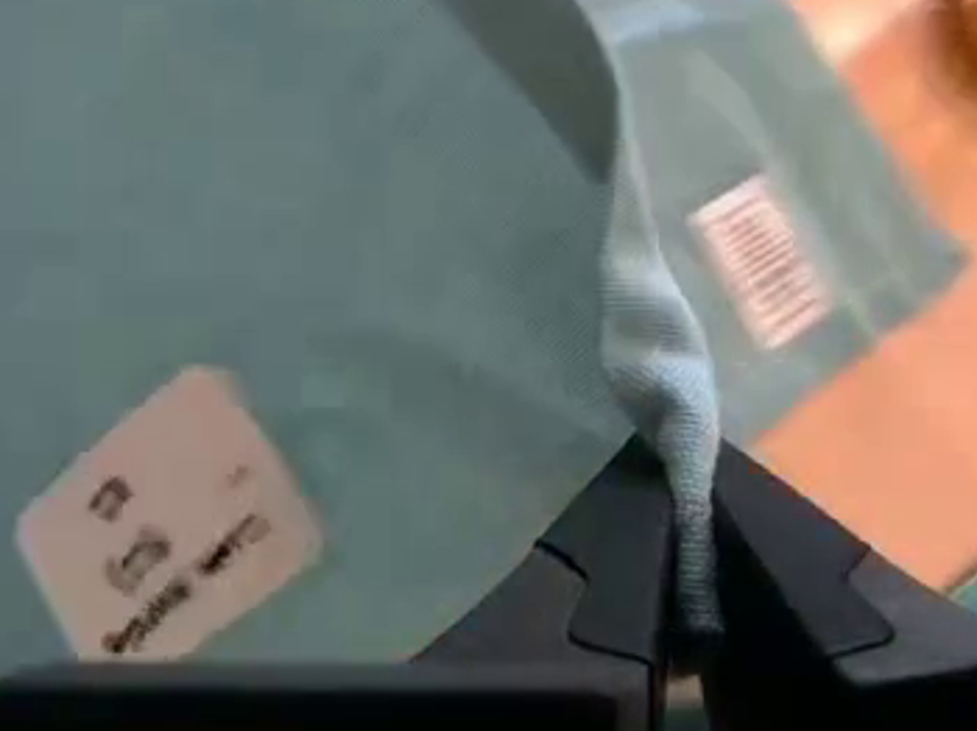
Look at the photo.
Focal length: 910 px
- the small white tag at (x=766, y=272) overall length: 42 mm
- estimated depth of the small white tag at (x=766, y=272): 244 mm
